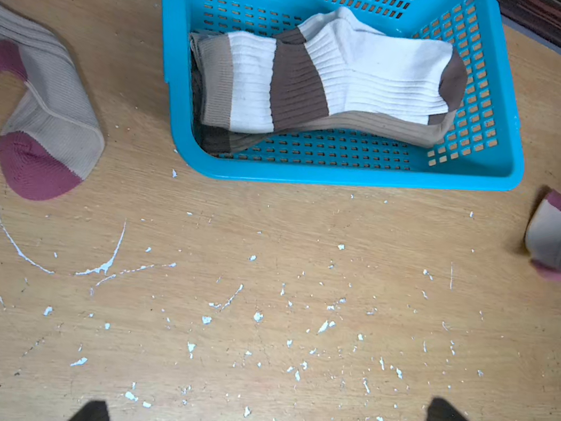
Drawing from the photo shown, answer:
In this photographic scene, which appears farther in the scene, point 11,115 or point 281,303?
point 281,303

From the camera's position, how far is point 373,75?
0.383 metres

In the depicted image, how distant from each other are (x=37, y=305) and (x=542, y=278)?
2.049ft

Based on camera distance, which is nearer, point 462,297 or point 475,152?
point 475,152

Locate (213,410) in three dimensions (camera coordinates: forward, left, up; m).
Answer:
(0.315, 0.060, -0.167)

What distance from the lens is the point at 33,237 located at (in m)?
0.275

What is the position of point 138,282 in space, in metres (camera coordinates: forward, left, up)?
(0.305, 0.124, -0.060)

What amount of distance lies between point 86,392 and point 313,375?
0.681 ft

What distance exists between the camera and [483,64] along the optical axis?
414 millimetres

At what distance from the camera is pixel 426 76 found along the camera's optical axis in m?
0.394

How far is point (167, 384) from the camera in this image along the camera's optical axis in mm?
302

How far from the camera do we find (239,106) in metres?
0.313

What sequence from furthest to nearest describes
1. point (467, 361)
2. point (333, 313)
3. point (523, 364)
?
point (523, 364), point (467, 361), point (333, 313)

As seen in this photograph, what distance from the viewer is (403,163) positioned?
1.483ft

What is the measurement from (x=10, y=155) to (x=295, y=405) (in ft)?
1.062

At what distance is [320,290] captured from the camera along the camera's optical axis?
382 millimetres

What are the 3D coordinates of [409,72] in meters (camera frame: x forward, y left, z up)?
(0.394, -0.136, 0.137)

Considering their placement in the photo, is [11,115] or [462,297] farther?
[462,297]

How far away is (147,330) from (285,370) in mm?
138

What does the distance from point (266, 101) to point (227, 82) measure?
0.040 m

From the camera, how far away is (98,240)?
0.970 feet

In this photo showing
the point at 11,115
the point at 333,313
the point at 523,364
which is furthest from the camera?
the point at 523,364

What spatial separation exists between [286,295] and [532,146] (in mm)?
473
